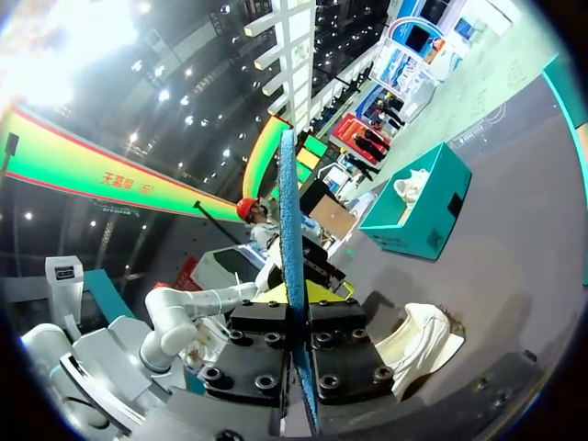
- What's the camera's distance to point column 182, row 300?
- 47.5 centimeters.
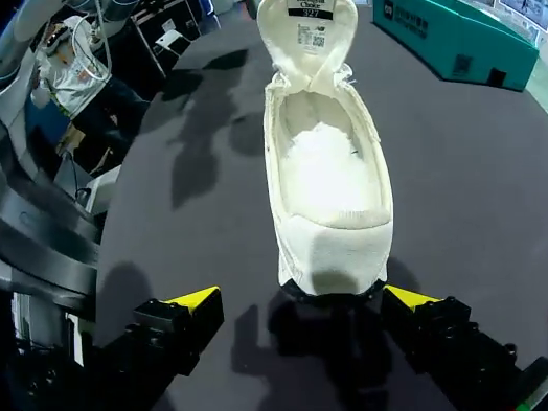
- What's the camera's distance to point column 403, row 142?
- 22.3 centimeters.
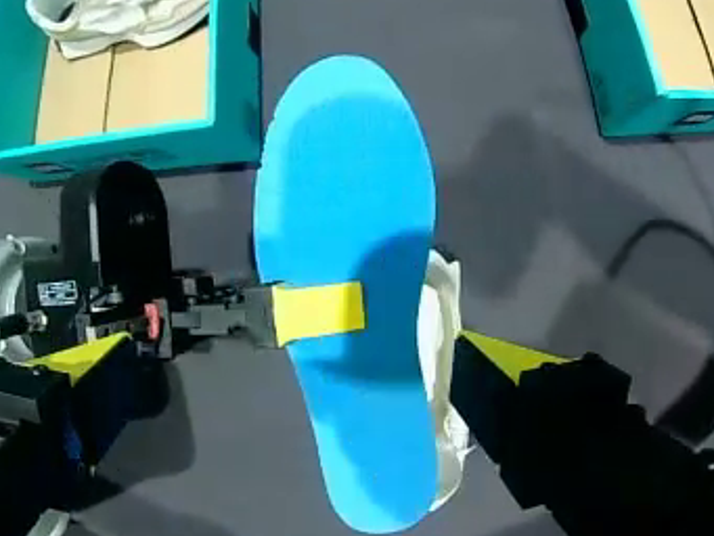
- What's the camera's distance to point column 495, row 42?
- 45.2 centimeters.
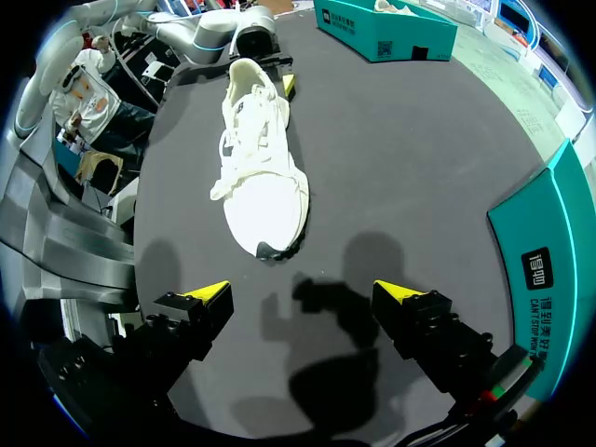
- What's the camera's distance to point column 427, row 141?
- 25.4 centimeters.
